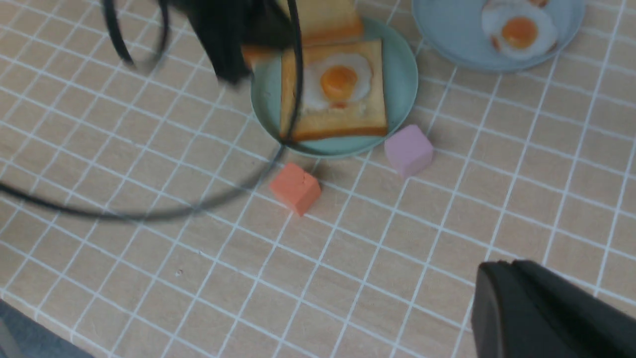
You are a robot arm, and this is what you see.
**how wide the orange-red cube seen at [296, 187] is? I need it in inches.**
about 1.8 in

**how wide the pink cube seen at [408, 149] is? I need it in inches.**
about 1.7 in

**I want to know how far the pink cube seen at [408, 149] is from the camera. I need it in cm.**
about 43.9 cm

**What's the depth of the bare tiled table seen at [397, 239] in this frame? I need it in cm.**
about 44.1 cm

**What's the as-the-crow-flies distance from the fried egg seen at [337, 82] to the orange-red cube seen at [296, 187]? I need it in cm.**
about 13.0 cm

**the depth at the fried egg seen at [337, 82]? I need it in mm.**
about 486 mm

